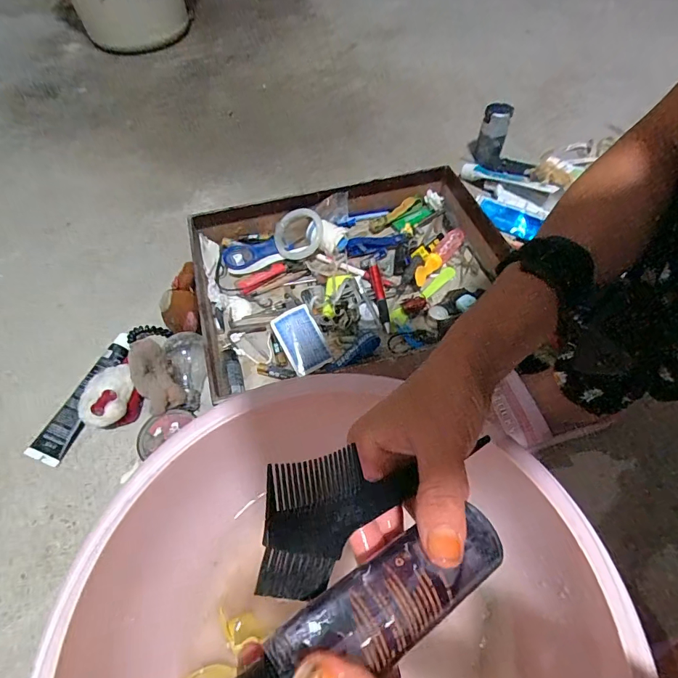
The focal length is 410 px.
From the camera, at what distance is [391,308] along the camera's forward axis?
589 millimetres

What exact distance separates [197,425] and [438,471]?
0.218m

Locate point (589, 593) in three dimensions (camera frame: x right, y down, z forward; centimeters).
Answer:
(17.2, 17.5, 28.3)

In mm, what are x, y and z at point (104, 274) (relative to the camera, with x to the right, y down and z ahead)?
(-366, -101, 643)

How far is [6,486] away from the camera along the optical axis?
45.9 cm

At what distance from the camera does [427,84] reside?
38.59 inches

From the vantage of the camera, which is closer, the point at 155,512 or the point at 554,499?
the point at 554,499

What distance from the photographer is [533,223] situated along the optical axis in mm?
656

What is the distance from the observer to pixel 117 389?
0.465 metres

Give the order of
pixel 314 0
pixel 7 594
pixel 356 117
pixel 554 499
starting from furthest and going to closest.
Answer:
pixel 314 0 → pixel 356 117 → pixel 7 594 → pixel 554 499

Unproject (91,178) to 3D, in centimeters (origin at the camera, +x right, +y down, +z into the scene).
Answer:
(-45.0, -29.2, 74.8)

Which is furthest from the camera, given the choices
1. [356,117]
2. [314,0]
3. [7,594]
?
[314,0]

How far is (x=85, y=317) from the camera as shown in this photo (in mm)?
592

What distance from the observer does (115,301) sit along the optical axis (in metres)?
0.613

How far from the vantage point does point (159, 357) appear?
445 millimetres

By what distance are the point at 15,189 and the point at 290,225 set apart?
1.887 ft

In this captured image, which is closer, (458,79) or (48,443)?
(48,443)

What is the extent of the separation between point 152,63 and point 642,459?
149.9 cm

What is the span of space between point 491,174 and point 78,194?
2.427 feet

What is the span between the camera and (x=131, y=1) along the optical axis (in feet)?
3.490

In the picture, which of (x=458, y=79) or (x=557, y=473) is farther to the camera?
(x=458, y=79)

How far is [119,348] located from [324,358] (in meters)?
0.264

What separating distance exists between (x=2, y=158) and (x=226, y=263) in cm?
55.0
